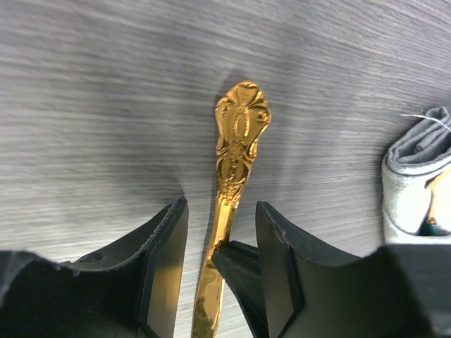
> how much to nudge the hand left or right for the cloth near (418,156)
No need to be exact.
Right by 0.15 metres
> Is the slender gold metal spoon near (242,112) less than 0.02 metres from where the fingers end?
No
> What is the depth gap between the gripper fingertips and the cloth near (418,156), along the approach direction only? No need to be exact.
0.06 metres
